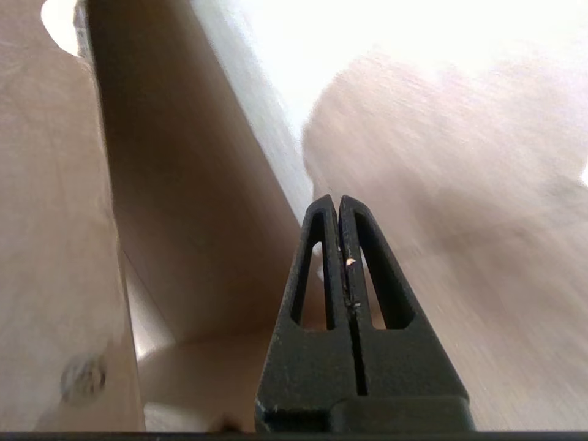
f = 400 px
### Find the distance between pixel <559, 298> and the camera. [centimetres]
16.3

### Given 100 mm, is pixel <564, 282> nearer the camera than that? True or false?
false

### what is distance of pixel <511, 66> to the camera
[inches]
5.4

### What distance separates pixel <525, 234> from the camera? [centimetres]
16.1

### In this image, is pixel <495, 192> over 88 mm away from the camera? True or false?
true

